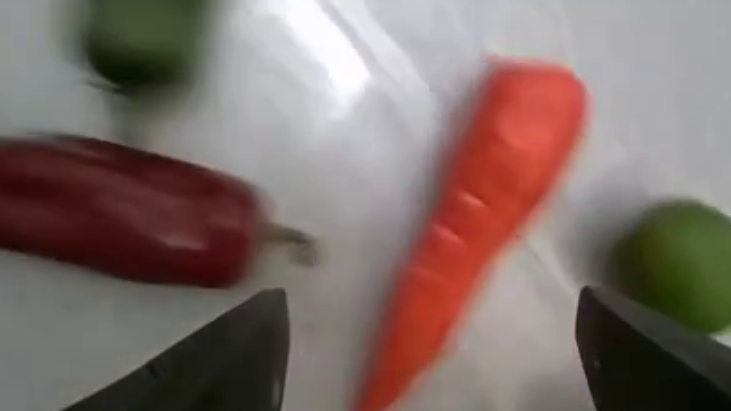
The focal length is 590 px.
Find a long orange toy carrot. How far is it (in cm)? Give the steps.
Pixel: (471, 223)
Endpoints: (410, 386), (549, 63)
Span in the image = √((549 - 410)² + (386 - 63)²) = 352 px
Actual span ≈ 13.0 cm
Distance = focal length × actual span / span in the image = 590 × 13.0 / 352 = 21.8 cm
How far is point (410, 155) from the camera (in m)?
0.226
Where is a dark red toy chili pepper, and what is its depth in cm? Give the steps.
Pixel: (85, 214)
Endpoints: (61, 260), (91, 138)
Span in the image = √((91 - 61)² + (260 - 138)²) = 126 px
Actual span ≈ 4.2 cm
Distance = focal length × actual span / span in the image = 590 × 4.2 / 126 = 19.7 cm
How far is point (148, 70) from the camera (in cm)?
19.2
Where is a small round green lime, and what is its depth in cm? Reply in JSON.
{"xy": [686, 264], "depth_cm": 21.4}
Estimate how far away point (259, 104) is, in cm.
21.7
